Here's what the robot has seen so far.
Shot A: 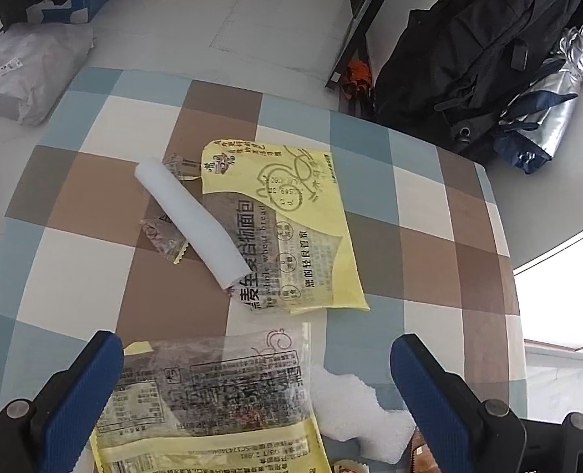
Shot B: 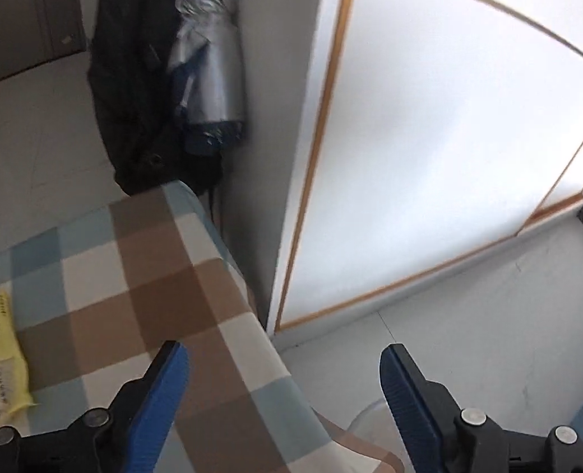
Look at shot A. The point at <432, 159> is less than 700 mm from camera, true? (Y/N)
Y.

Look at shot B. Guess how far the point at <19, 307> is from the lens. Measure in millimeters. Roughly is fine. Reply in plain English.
It's 256 mm away.

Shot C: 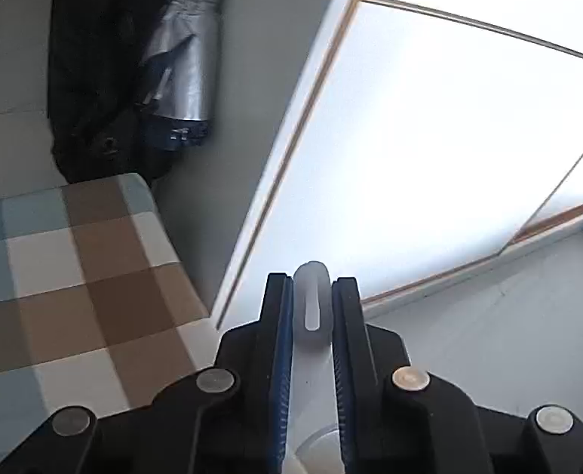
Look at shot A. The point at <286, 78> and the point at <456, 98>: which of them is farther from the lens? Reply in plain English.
The point at <286, 78>, it's more distant.

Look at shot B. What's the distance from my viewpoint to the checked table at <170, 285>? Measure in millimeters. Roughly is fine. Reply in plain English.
Close to 296 mm.

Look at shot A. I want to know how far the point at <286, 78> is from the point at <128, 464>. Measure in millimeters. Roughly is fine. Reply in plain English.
Best guess: 1073 mm.

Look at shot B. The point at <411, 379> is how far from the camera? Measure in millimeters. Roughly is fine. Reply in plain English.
Its depth is about 85 mm.

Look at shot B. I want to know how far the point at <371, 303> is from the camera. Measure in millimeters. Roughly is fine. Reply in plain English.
I'd say 707 mm.

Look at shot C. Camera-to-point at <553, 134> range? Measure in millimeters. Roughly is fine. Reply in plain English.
Looks like 684 mm.

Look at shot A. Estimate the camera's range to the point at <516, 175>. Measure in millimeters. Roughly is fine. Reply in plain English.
Roughly 409 mm.

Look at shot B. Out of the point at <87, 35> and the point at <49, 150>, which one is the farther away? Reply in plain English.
The point at <87, 35> is the more distant one.

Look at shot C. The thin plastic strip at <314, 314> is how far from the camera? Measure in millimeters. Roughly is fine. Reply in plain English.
Looks like 119 mm.

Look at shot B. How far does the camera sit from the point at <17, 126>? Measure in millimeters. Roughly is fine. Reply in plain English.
The camera is 1167 mm from the point at <17, 126>.

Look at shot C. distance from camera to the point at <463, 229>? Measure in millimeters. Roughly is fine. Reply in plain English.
816 mm from the camera.

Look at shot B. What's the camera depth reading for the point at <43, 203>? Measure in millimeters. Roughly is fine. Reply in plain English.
Somewhere near 894 mm.

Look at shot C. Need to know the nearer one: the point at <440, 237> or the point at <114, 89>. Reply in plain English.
The nearer one is the point at <114, 89>.

